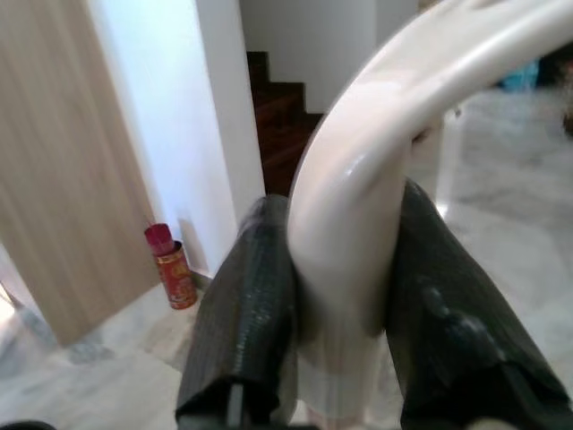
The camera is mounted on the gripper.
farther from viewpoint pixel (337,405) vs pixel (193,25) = pixel (193,25)
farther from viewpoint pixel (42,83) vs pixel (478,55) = pixel (42,83)
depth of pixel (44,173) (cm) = 98.1
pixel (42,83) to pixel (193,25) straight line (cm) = 44.7
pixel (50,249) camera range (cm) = 103.2
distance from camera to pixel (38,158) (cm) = 96.4
